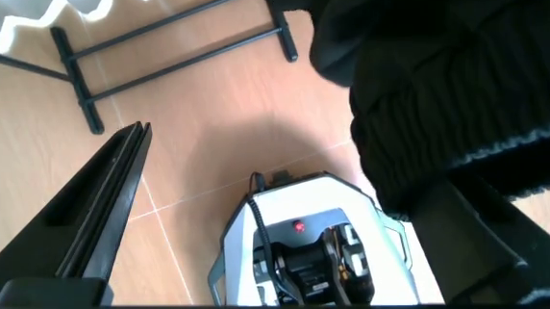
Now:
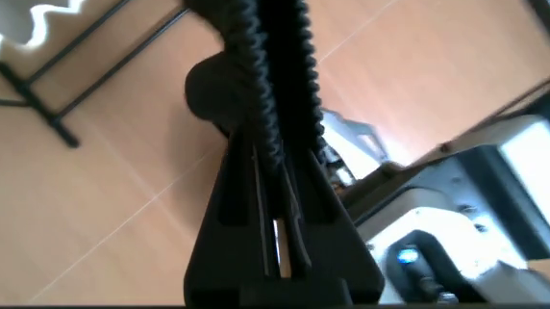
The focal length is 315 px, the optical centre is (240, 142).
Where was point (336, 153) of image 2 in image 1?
[356, 236]
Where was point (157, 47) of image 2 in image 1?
[213, 64]
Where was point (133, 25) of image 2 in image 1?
[197, 35]
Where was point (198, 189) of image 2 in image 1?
[202, 217]
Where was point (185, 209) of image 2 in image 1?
[181, 232]
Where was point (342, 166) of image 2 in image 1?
[359, 254]
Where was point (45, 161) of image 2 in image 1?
[64, 136]
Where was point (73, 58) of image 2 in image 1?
[128, 46]
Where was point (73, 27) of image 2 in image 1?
[139, 17]
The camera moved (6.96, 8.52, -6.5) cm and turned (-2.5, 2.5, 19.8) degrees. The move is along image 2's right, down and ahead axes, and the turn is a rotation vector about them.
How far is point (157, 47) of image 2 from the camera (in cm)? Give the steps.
Same point in image 1: (213, 64)
Lens distortion: small
Corrected for the turn = (213, 64) rotated by (2.5, -2.5, -19.8) degrees = (171, 65)
Parallax in y = 65 - 47 = 18 px
Pixels from centre = 65 - 142 = -77 px
Depth = (focal length × move down - pixels from centre × move ahead) / parallax = (315 × 8.52 - (-77) × (-6.5)) / 18 = (2683.8 - 500.5) / 18 = 2183.3 / 18 = 121.3 cm
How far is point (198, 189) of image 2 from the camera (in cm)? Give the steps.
Same point in image 1: (202, 217)
Lens distortion: small
Corrected for the turn = (202, 217) rotated by (2.5, -2.5, -19.8) degrees = (214, 214)
Parallax in y = 214 - 189 = 25 px
Pixels from centre = 214 - 142 = 72 px
Depth = (focal length × move down - pixels from centre × move ahead) / parallax = (315 × 8.52 - 72 × (-6.5)) / 25 = (2683.8 - (-468)) / 25 = 3151.8 / 25 = 126.1 cm
